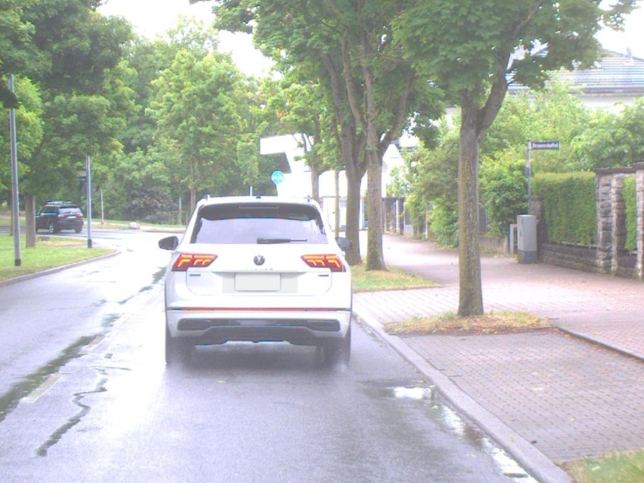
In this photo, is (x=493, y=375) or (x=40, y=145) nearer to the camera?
(x=493, y=375)

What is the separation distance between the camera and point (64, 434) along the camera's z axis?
14.5 metres

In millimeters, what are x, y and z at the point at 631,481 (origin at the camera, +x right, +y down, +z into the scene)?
(1641, 1261, 11530)

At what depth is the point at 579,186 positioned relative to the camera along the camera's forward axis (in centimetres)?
5008

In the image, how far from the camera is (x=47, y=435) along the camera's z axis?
14586 millimetres

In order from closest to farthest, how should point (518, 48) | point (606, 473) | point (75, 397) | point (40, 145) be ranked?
point (606, 473), point (75, 397), point (518, 48), point (40, 145)

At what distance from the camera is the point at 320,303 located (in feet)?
65.1

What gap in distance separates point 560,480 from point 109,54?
133 feet

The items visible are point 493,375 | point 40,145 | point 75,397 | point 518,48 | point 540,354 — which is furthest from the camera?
point 40,145

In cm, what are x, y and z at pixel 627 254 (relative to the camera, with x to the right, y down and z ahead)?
(611, 26, 4358)

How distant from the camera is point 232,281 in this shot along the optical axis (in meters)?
19.9

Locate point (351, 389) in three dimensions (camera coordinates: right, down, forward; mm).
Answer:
(250, 1235, 18246)

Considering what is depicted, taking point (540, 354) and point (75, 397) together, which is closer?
point (75, 397)

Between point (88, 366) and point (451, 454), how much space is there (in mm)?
7572

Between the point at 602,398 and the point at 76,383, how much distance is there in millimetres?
4777

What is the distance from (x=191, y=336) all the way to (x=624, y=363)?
4034 mm

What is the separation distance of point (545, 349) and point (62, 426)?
8.69 meters

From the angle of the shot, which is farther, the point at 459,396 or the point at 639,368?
the point at 639,368

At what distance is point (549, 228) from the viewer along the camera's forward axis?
172ft

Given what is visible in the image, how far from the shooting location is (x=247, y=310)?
19.8m

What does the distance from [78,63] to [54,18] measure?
84.7 inches

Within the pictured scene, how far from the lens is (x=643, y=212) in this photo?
41763 mm

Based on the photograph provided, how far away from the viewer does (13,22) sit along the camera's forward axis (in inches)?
1555
